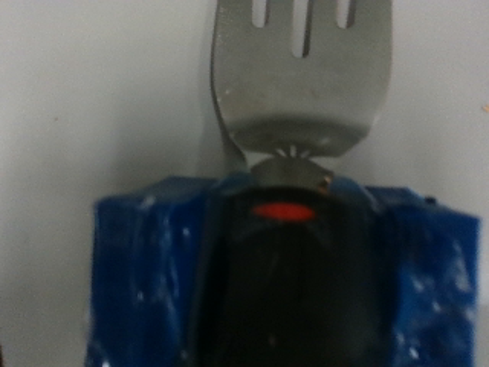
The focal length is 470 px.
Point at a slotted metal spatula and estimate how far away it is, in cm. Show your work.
Position in the image: (301, 66)
Endpoints: (214, 94), (385, 94)
Size in pixels = 385 − 214 = 171 px
Real size ≈ 4.0 cm
Distance from the camera = focal length × real size / size in pixels = 470 × 4.0 / 171 = 11.0 cm
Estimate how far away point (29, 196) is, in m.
0.113
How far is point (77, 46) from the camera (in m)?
0.122
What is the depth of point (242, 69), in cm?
11.2
